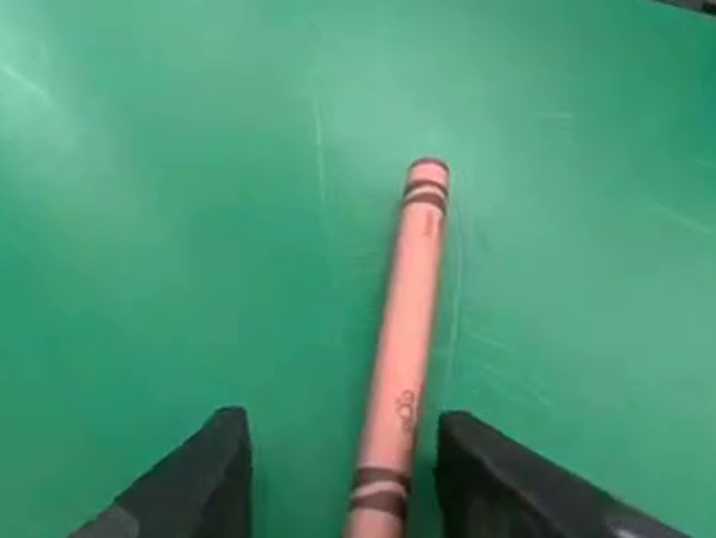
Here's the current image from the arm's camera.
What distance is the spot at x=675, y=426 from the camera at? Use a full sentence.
The distance between the lens and the spot at x=675, y=426 is 123mm.
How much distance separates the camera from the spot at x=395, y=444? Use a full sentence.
The spot at x=395, y=444 lies at roughly 108mm from the camera.
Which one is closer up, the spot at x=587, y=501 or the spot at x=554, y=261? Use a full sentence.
Between the spot at x=554, y=261 and the spot at x=587, y=501, the nearer to the camera turns out to be the spot at x=587, y=501.
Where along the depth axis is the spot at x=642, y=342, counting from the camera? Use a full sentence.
Measured from the camera, the spot at x=642, y=342 is 132mm away.
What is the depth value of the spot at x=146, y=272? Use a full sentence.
The spot at x=146, y=272 appears at a camera distance of 134mm.
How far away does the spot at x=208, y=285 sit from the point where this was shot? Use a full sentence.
The spot at x=208, y=285 is at a depth of 133mm.
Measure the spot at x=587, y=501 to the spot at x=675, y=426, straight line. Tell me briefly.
Straight-line distance, the spot at x=587, y=501 to the spot at x=675, y=426: 55mm.
